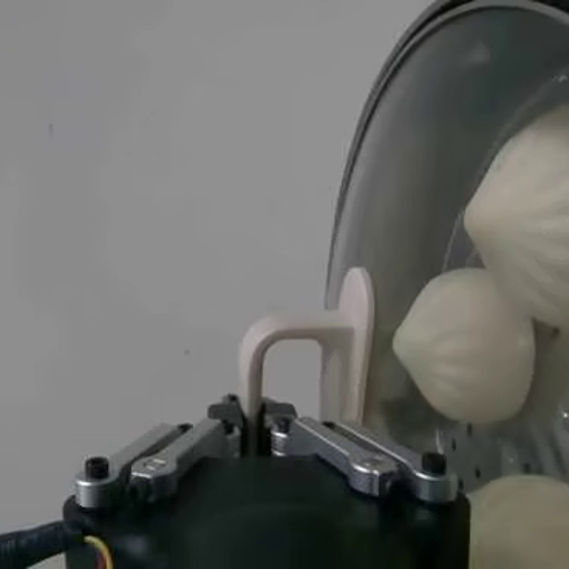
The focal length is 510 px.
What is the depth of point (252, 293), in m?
0.533
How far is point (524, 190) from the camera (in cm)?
16.2
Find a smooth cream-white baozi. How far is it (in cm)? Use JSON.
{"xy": [463, 339], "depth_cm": 23.4}
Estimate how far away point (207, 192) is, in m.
0.513
